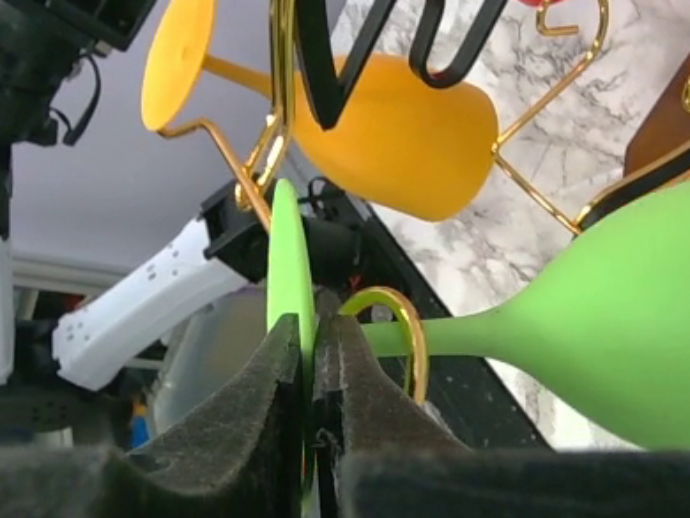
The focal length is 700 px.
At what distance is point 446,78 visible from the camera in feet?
0.840

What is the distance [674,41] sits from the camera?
414mm

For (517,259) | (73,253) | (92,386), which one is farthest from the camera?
(73,253)

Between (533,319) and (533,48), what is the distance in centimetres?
39.5

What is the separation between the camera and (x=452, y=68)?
0.833ft

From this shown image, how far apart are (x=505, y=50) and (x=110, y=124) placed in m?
0.486

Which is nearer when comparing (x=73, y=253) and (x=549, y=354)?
(x=549, y=354)

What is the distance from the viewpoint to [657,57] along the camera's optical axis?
422 mm

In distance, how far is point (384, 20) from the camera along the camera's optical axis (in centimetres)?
23.0

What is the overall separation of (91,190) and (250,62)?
0.822 feet

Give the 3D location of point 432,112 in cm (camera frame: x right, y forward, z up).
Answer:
(4.4, 34.9, 7.4)

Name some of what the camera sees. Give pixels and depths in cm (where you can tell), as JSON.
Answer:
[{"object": "gold hook", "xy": [402, 315]}, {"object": "foot disc", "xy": [291, 253], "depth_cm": 15.9}, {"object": "stem", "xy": [469, 333], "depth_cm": 17.6}]

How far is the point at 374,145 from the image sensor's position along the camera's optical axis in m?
0.345

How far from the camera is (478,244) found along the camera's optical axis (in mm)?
534

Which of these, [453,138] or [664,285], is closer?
[664,285]

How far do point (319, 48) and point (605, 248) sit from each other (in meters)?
0.111

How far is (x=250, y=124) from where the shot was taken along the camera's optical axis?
88.4 cm

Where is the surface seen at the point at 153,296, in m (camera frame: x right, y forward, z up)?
(-0.168, 0.613, -0.032)
